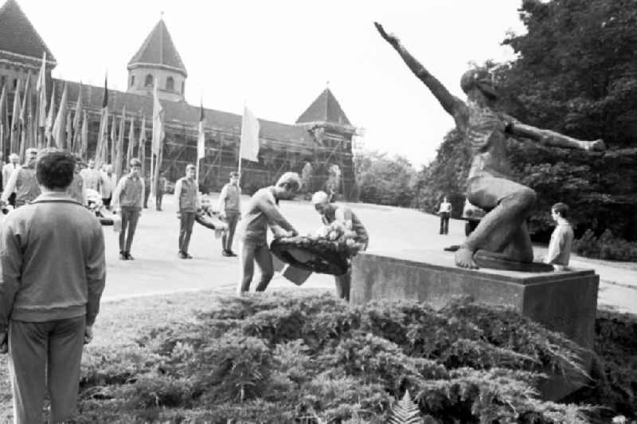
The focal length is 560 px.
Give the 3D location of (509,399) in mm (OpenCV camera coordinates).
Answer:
(1072, 1050, 3158)

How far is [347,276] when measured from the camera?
22.6 ft

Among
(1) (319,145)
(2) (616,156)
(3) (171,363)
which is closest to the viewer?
(3) (171,363)

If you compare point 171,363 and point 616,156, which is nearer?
point 171,363

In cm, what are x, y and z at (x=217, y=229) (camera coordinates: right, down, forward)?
(-243, 43, 1359)

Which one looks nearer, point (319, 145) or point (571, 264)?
point (571, 264)

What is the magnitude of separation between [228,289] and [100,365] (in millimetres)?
4544

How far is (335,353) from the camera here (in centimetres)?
375

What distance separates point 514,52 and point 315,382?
93.6 feet

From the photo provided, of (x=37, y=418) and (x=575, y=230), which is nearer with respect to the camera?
(x=37, y=418)

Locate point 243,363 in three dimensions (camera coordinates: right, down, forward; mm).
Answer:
(-459, 926, 3443)

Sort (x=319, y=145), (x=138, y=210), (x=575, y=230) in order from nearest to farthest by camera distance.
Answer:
(x=138, y=210), (x=575, y=230), (x=319, y=145)

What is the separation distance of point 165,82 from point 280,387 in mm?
71895

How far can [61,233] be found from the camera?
2998 millimetres

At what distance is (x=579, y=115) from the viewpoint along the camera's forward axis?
22.5 m

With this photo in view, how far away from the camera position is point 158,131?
2852cm

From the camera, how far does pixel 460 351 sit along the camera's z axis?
3.87 m

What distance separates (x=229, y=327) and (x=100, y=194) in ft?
52.5

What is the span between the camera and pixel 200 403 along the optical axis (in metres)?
3.42

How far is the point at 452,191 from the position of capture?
30.0 m

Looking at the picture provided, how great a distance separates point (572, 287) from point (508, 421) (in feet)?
7.68

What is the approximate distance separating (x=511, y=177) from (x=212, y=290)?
4.88 metres

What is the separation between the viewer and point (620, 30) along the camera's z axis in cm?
2291
